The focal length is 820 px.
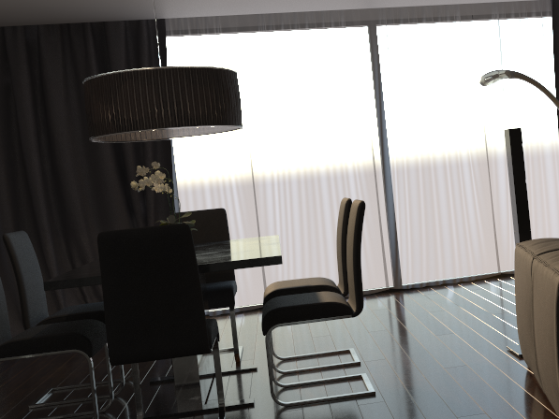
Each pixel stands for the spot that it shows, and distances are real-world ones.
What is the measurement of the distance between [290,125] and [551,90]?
2.55 metres

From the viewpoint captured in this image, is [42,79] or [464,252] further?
[464,252]

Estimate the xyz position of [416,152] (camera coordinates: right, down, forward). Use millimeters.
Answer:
(1247, -518, 7440)

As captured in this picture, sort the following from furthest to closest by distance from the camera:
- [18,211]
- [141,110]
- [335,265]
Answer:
[335,265], [18,211], [141,110]

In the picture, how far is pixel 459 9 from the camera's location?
745 centimetres

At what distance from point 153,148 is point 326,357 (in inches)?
110

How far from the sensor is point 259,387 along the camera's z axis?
179 inches

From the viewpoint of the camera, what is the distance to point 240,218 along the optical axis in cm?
734

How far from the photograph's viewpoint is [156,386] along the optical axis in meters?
4.90

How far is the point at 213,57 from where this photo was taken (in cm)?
724

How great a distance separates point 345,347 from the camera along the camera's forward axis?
531cm

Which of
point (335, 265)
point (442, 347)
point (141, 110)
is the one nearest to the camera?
point (141, 110)

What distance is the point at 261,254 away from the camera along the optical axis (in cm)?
398

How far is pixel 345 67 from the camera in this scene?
742 cm

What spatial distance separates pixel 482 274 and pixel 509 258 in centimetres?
31

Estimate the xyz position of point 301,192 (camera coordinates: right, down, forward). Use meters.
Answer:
(0.20, -0.15, 7.35)

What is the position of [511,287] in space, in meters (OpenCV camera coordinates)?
(2.00, 0.68, 6.92)

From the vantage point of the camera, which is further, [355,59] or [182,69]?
[355,59]

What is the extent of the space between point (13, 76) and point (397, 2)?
10.2 ft

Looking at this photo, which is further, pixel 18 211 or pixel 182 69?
pixel 18 211

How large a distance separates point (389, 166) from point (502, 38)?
166cm

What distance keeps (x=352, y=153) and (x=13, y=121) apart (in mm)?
2794

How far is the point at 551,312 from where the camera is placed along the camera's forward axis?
3.01 metres
